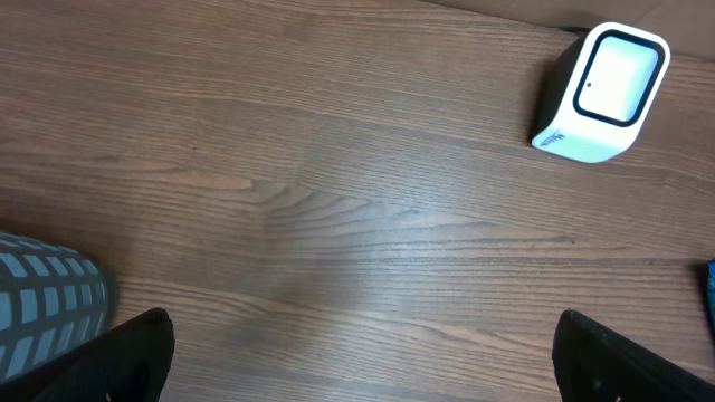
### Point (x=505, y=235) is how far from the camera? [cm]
About 41.4cm.

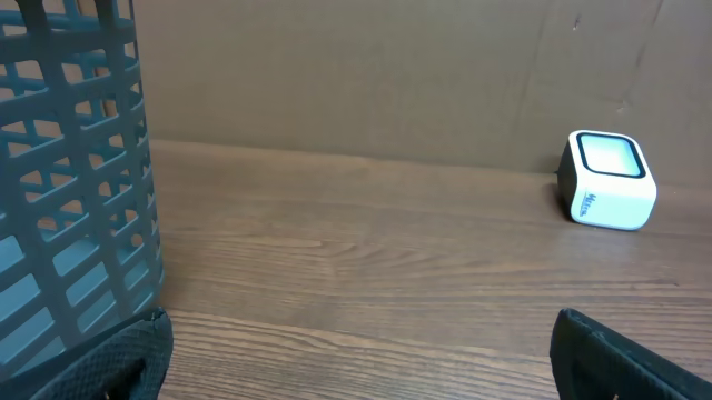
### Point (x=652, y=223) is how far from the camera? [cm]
About 47.2cm.

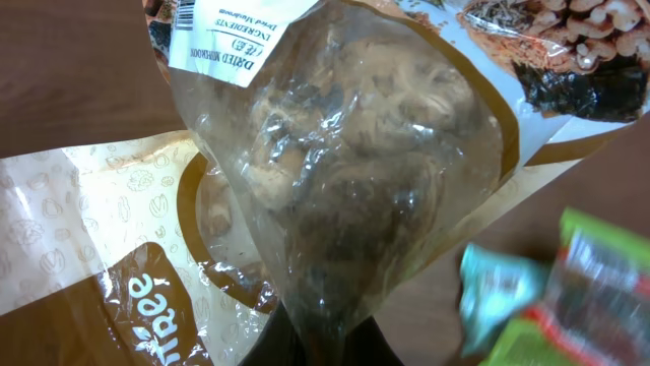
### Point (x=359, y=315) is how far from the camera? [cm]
About 7.2cm.

